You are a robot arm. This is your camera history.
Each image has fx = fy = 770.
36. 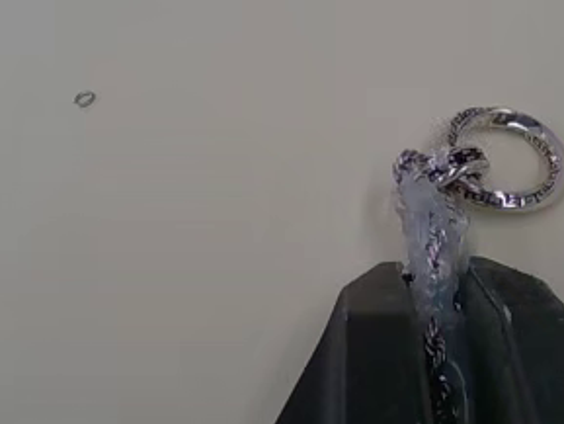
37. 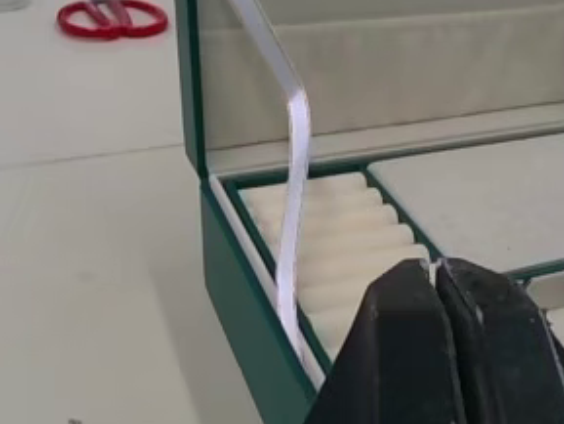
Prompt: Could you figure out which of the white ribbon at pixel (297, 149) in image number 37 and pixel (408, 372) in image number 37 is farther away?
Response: the white ribbon at pixel (297, 149) in image number 37

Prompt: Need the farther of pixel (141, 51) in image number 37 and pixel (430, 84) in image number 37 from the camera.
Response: pixel (141, 51) in image number 37

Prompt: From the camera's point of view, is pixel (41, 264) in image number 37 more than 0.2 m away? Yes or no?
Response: yes

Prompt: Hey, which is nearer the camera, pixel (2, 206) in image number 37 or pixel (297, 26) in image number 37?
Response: pixel (297, 26) in image number 37

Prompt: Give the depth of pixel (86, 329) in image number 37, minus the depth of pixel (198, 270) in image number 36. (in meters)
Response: 0.234 m

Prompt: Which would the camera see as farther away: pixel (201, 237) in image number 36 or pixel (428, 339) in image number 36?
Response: pixel (201, 237) in image number 36

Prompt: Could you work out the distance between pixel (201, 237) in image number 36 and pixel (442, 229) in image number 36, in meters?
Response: about 0.034 m

